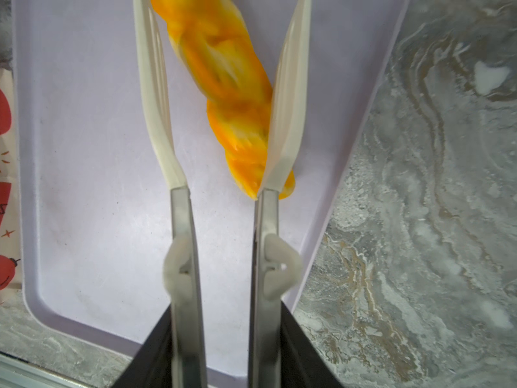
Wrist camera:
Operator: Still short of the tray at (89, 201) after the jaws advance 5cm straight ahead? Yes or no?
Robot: yes
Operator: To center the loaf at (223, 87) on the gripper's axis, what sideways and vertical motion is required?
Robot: 0.9cm to the left / 8.0cm up
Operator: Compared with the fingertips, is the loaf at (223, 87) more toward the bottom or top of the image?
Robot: top
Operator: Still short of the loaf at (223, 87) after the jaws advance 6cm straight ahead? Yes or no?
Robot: yes
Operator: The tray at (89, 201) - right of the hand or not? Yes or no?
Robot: no
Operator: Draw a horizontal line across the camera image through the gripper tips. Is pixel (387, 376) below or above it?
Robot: below
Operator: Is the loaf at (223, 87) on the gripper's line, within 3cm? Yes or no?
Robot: no
